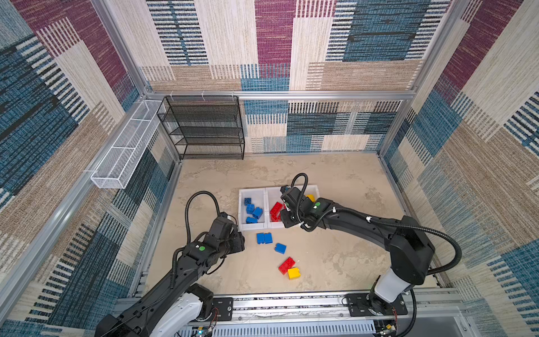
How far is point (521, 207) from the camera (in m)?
0.565
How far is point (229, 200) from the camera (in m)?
1.036
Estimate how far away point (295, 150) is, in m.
1.264
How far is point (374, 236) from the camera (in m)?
0.499
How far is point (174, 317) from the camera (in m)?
0.545
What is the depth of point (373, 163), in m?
1.191
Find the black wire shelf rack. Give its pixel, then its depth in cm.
(200, 127), 111.4 cm
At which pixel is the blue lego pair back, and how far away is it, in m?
(264, 238), 0.897 m
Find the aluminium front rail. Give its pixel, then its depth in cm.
(442, 308), 75.5 cm
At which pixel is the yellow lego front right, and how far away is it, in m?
(294, 272), 0.806 m
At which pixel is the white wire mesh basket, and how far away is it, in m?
(120, 162), 0.738 m
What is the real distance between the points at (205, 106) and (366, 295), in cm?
104.2
